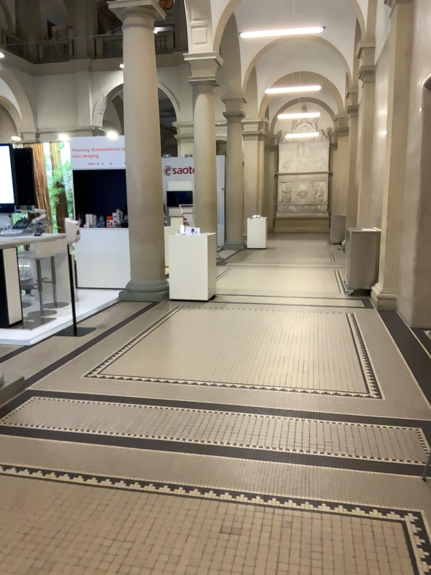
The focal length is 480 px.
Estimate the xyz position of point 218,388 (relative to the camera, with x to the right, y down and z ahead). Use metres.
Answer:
(0.02, 0.84, 3.75)

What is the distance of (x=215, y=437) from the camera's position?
9.67ft

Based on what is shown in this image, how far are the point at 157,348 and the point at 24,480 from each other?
233cm

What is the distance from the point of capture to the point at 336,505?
2277mm

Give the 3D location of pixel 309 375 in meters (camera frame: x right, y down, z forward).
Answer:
(0.80, 0.78, 4.01)

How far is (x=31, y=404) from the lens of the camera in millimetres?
3441

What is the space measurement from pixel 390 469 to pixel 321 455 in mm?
373

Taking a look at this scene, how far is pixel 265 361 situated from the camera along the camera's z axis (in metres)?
4.36

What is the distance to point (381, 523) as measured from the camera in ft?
6.97

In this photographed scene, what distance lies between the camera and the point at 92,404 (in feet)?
11.3

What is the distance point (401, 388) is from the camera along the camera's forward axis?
145 inches

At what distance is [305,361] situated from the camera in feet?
14.2

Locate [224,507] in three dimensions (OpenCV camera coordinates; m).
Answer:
(0.05, 1.07, 2.26)

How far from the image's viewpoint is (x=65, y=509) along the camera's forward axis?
7.45ft

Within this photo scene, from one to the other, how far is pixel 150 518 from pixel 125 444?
2.38 feet

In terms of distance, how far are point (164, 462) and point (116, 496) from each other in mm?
373
